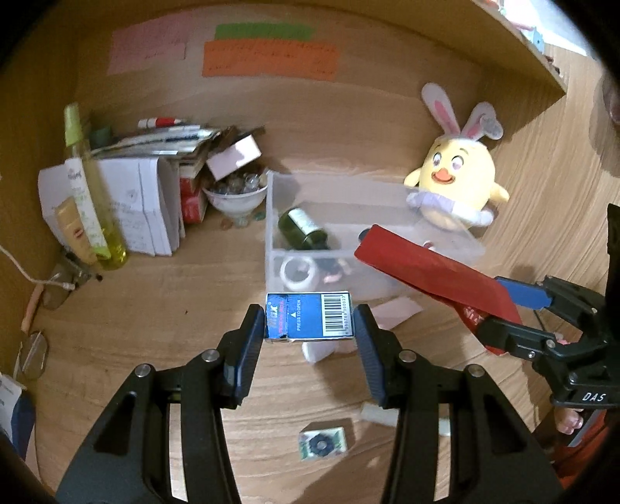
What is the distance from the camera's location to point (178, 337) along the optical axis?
0.20m

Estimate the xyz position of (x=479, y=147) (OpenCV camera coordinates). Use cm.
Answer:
(29.7, -18.1, 30.8)

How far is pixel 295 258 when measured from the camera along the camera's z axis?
195 millimetres

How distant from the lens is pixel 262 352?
0.20 metres

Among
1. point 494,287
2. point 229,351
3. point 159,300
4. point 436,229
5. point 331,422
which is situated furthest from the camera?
point 436,229

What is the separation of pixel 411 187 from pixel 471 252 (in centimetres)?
15.7

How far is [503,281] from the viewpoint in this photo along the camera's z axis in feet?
0.46

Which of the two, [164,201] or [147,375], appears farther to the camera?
[164,201]

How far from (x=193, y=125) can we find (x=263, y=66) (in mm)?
144

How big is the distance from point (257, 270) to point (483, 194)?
0.38m

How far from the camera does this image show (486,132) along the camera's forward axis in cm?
30.9

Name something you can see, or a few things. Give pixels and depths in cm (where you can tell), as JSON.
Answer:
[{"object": "clear bin", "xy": [271, 217]}, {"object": "blue box", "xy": [309, 317], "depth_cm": 12.1}]

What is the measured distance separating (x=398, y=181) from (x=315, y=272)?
0.35m

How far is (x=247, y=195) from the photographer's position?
307 mm

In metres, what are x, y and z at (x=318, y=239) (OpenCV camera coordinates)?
(0.009, -0.012, 0.267)

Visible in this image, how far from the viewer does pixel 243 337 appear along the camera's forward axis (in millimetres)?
91

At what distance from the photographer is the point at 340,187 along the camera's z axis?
329mm

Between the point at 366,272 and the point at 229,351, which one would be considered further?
the point at 366,272
